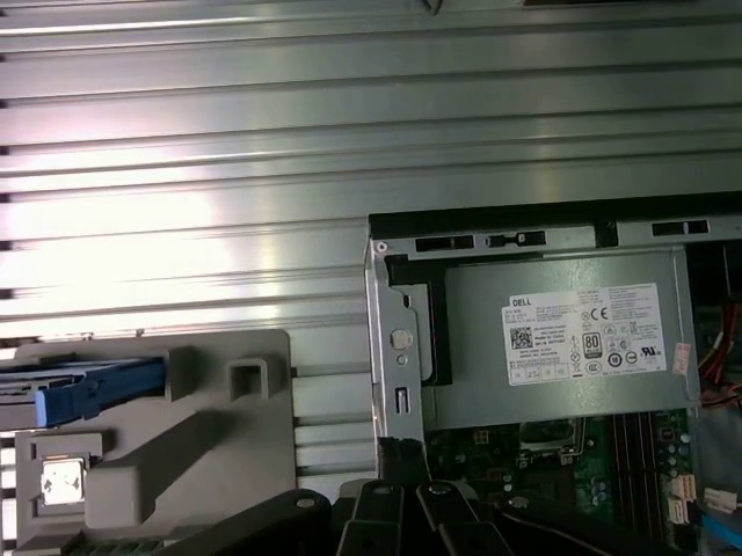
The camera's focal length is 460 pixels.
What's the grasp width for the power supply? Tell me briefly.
The power supply: about 7.6 centimeters.

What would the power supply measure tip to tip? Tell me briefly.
11.8 centimeters end to end.

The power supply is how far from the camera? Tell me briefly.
Maybe 21.8 centimeters.

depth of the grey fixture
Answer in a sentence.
That's 36.1 centimeters.

